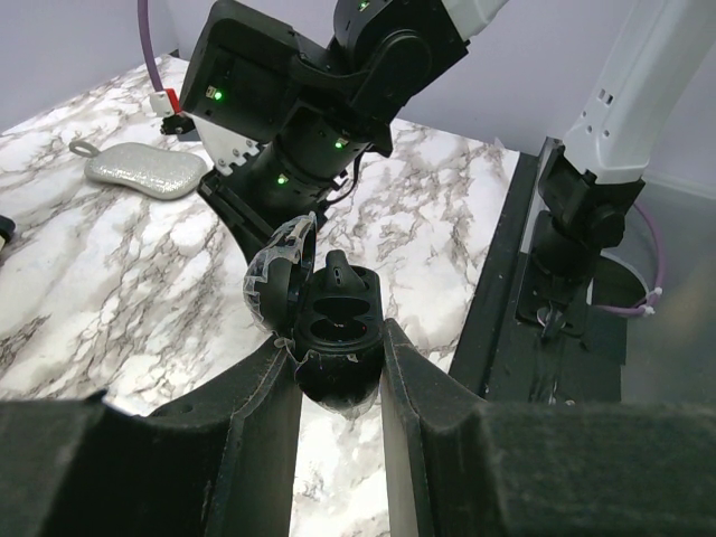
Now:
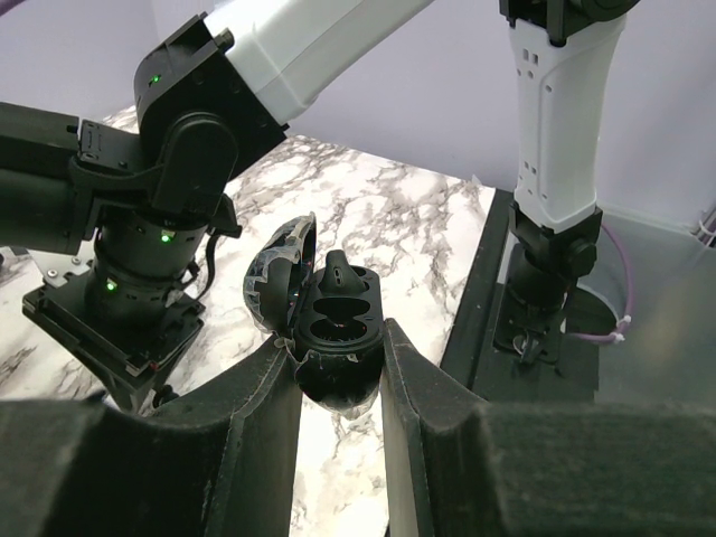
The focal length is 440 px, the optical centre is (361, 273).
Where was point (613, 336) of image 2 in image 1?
[642, 308]
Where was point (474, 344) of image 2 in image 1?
[496, 315]
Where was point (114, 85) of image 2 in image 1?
[121, 43]
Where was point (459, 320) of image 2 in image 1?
[480, 291]
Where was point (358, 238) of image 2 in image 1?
[375, 205]
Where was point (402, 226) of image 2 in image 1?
[421, 192]
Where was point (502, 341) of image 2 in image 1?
[525, 313]
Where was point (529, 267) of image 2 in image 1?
[555, 236]
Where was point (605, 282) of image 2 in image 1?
[635, 252]
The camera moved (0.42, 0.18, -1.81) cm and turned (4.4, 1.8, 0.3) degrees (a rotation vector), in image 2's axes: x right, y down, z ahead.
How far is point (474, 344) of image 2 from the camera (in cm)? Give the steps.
Match in image 1: (496, 315)
Lens distortion: small
With the camera's turn undone = (496, 315) rotated by (-4.4, -1.8, -0.3) degrees = (483, 348)
Shift in x = 483 - 474 = 9 px, too small to triangulate
Estimated depth: about 49.1 cm
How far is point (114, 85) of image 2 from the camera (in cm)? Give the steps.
Match in image 1: (121, 43)
Lens distortion: small
With the camera's turn undone = (121, 43) rotated by (-4.4, -1.8, -0.3) degrees = (111, 82)
Shift in x = 111 - 114 = -3 px, too small to triangulate
Estimated depth: about 80.0 cm
